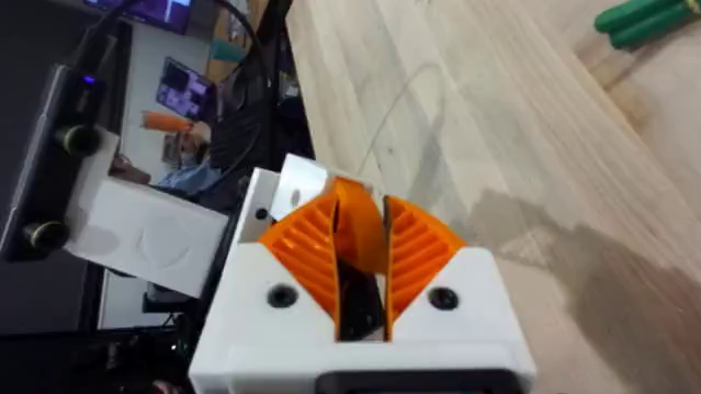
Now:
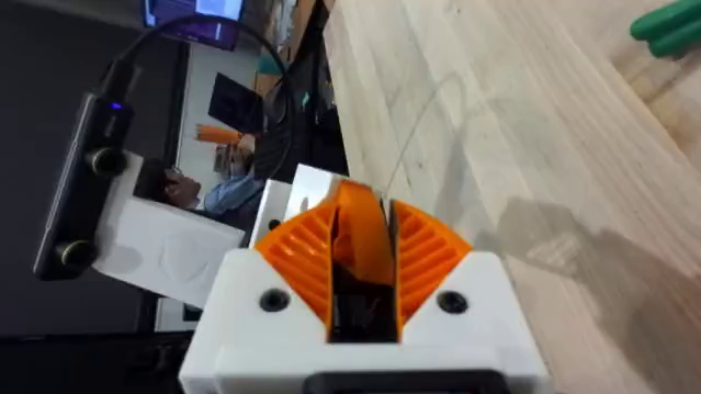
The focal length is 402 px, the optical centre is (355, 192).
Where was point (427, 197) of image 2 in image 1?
[399, 183]
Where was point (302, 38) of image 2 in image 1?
[259, 24]
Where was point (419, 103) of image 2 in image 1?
[389, 90]
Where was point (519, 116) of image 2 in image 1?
[489, 103]
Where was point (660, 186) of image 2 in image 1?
[619, 165]
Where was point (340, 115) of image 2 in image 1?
[305, 101]
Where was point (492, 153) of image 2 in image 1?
[463, 137]
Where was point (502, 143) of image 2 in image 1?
[473, 128]
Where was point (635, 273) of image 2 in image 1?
[597, 244]
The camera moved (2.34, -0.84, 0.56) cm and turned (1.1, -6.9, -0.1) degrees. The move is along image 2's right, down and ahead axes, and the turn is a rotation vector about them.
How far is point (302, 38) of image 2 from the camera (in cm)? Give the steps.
Match in image 1: (259, 24)
Lens distortion: small
Without the rotation = (259, 24) rotated by (-1.1, 6.9, 0.1) degrees = (310, 36)
Shift in x = 310 - 302 = 8 px, too small to triangulate
Estimated depth: about 118.3 cm
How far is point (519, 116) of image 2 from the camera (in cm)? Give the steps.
Match in image 1: (489, 103)
Lens distortion: small
Without the rotation = (489, 103) rotated by (-1.1, 6.9, 0.1) degrees = (545, 107)
Shift in x = 545 - 519 = 26 px
Pixels from centre = 545 - 355 = 190 px
Depth = (focal length * move right - pixels from centre * move ahead) / shift = (402 * 2.34 - 190 * 0.56) / 26 = (940.68 - 106.4) / 26 = 834.28 / 26 = 32.1 cm
